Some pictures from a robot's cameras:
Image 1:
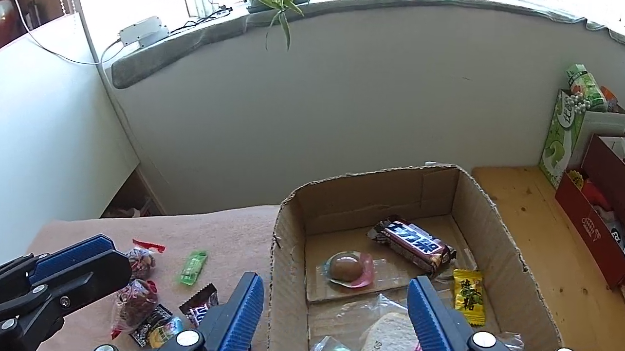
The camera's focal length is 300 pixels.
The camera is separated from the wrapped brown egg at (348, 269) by 9.7 inches.
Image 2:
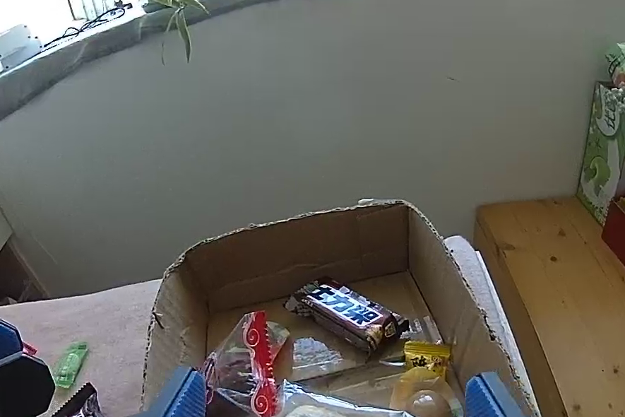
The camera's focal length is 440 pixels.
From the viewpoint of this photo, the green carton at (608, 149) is 24.3 inches away.
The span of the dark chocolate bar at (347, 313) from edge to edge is 1.2 inches.
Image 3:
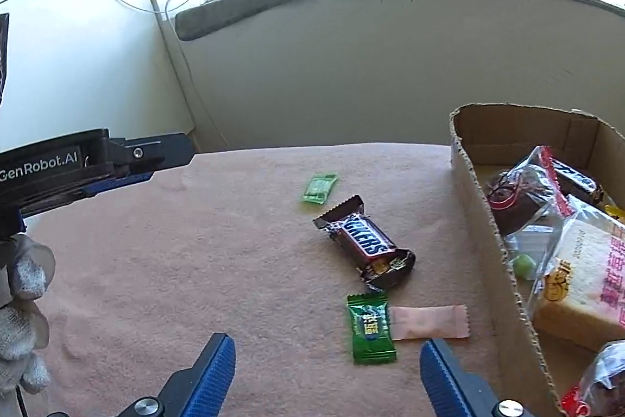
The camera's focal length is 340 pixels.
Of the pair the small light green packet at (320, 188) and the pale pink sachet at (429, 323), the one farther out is the small light green packet.
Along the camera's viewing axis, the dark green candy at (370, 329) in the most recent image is 7.6 inches out.
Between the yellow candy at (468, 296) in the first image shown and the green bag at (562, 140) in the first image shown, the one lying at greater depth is the green bag.
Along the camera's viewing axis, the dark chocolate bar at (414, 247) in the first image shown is 9.6 inches out.
